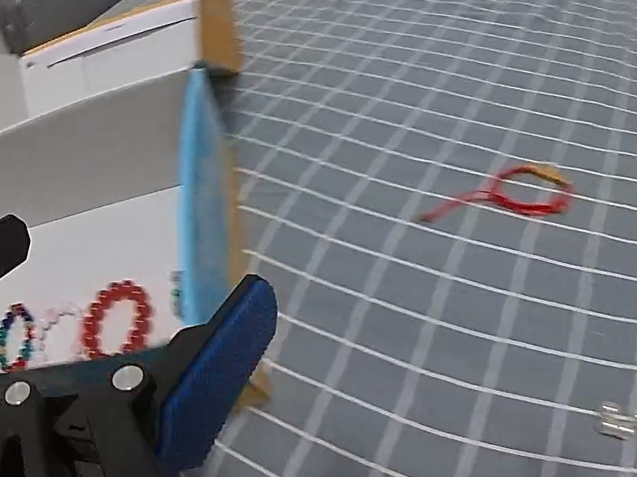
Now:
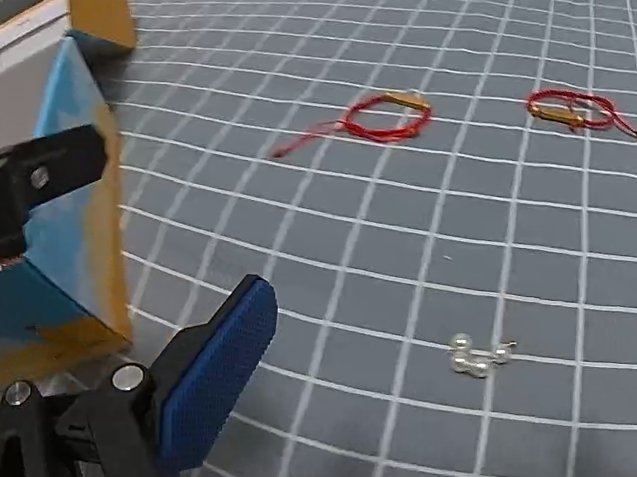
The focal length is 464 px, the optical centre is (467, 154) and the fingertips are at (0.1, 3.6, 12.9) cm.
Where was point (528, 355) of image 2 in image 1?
out of view
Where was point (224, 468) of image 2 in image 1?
out of view
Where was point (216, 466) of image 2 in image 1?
out of view
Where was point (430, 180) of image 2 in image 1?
[575, 258]
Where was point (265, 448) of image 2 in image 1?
out of view
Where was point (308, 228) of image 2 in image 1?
[465, 298]
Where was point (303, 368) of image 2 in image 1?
[462, 430]
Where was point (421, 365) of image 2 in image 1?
[573, 428]
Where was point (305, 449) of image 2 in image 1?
out of view
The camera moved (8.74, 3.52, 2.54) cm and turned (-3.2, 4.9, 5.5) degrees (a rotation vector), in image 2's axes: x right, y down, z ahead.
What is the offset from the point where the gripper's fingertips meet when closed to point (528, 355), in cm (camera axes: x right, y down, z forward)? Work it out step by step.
In image 1: out of view, so can't triangulate
Depth by eye ~ 24.5 cm
Right of the camera ~ 3.5 cm
Down from the camera ~ 11.5 cm
Offset = (right, down, depth) - fingertips = (3.5, 11.5, 24.5) - (0.1, 3.6, 12.9) = (3.4, 7.9, 11.6) cm
Between the fingers? no
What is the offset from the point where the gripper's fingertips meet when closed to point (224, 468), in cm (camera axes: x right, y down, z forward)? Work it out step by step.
In image 1: out of view, so can't triangulate
Depth by eye ~ 18.3 cm
Right of the camera ~ -13.3 cm
Down from the camera ~ 17.2 cm
Offset = (right, down, depth) - fingertips = (-13.3, 17.2, 18.3) - (0.1, 3.6, 12.9) = (-13.4, 13.6, 5.4) cm
Between the fingers? no
